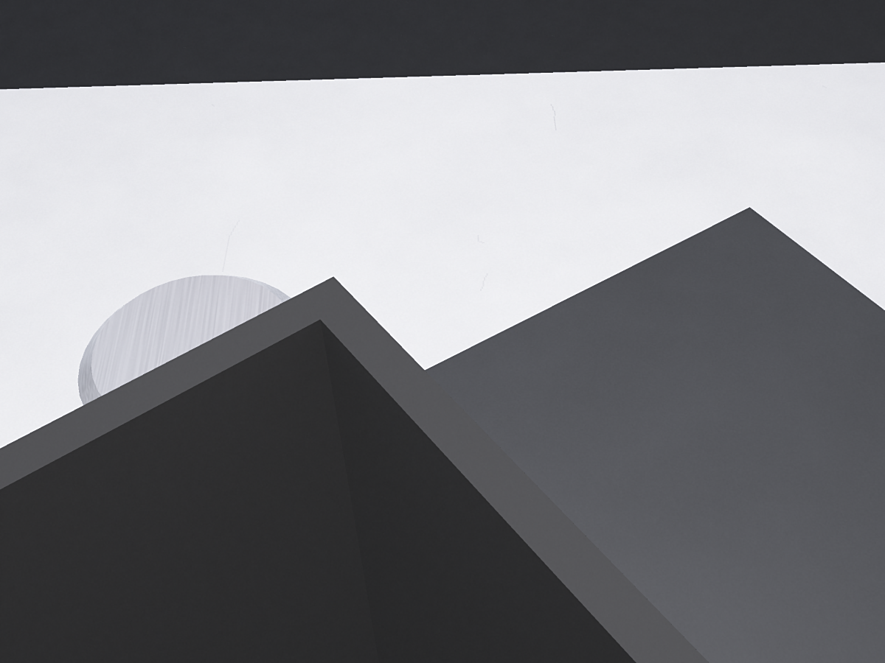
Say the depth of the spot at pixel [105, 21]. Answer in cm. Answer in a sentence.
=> The depth at the spot at pixel [105, 21] is 219.6 cm.
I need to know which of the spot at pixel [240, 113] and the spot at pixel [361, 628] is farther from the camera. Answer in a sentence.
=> Between the spot at pixel [361, 628] and the spot at pixel [240, 113], the one that lies farther from the camera is the spot at pixel [240, 113].
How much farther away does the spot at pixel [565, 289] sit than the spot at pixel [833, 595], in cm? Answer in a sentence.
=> The spot at pixel [565, 289] sits deeper in the scene than the spot at pixel [833, 595], by 14.0 cm.
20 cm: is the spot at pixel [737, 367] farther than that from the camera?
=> Yes.
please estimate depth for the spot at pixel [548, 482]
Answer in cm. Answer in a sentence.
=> The range from the camera to the spot at pixel [548, 482] is 31.2 cm.
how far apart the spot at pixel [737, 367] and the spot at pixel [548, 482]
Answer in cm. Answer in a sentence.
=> Measured point to point, the spot at pixel [737, 367] and the spot at pixel [548, 482] are 7.9 cm apart.
